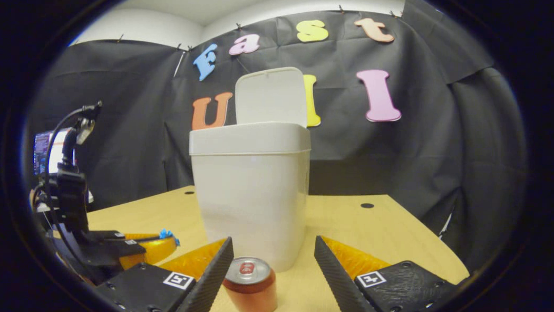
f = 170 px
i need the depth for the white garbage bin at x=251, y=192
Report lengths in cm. The distance between the lens and the white garbage bin at x=251, y=192 is 23.2 cm.
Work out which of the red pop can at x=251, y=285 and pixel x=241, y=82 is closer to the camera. Looking at the red pop can at x=251, y=285 and pixel x=241, y=82, the camera sits closer to the red pop can at x=251, y=285.
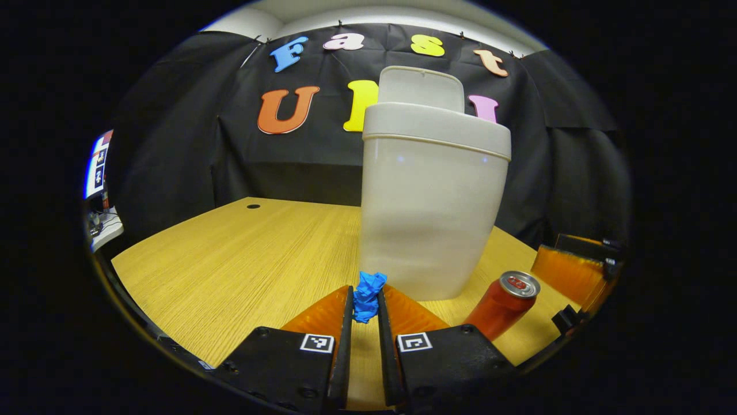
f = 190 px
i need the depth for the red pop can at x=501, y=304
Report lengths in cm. The distance between the lens and the red pop can at x=501, y=304 is 11.4 cm.
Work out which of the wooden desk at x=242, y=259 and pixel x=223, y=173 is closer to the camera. Looking at the wooden desk at x=242, y=259 and pixel x=223, y=173, the camera sits closer to the wooden desk at x=242, y=259.
